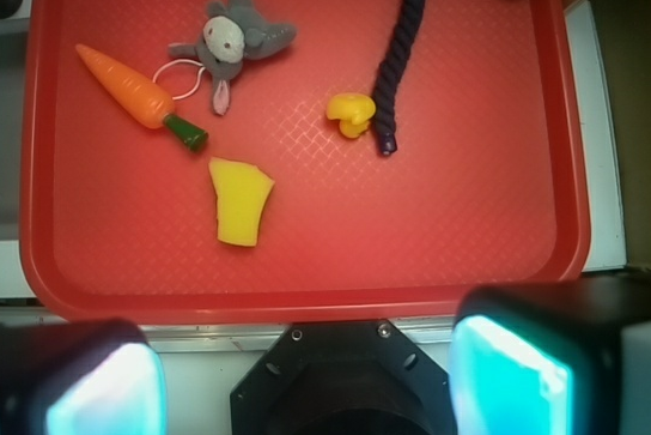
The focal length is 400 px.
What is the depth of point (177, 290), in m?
0.298
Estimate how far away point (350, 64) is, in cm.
31.4
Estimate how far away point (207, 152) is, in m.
0.307
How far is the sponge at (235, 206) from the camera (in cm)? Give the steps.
Real size ≈ 6.1 cm
Endpoints: (229, 243), (243, 162)
Size in pixels = √((243 - 229)² + (243 - 162)²) = 82 px
Distance = focal length · real size / size in pixels = 400 · 6.1 / 82 = 29.8 cm
